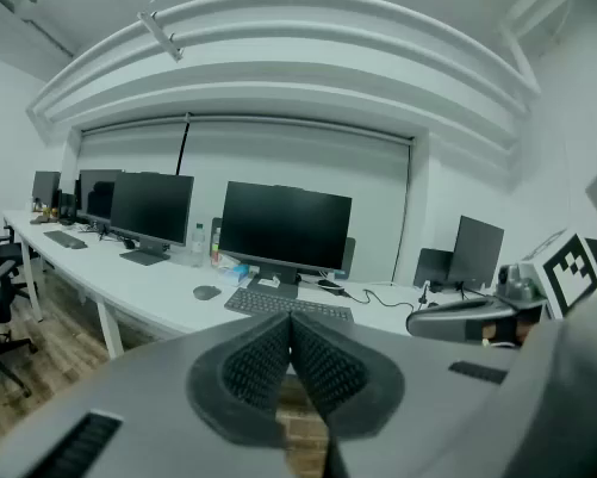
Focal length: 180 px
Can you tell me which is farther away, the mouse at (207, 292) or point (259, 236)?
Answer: Point (259, 236).
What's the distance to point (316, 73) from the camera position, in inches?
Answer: ~35 in.
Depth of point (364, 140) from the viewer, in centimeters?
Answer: ~116 cm.
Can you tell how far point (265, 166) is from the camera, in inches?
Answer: ~47 in.
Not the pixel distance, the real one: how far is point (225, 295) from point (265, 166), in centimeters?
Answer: ~91 cm.
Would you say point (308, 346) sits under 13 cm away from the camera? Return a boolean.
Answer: True
